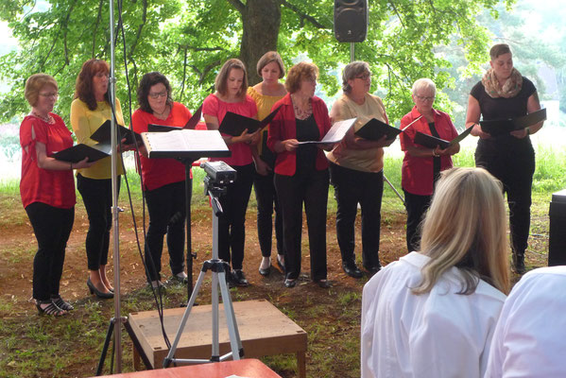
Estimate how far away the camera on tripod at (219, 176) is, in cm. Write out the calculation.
Edge pixels: (204, 178), (236, 178)
Actual size ≈ 12.9 cm
Size in the image = 236 - 204 = 32 px
Focal length ≈ 680 px
Distance = focal length × actual size / size in the image = 680 × 12.9 / 32 = 274.1 cm
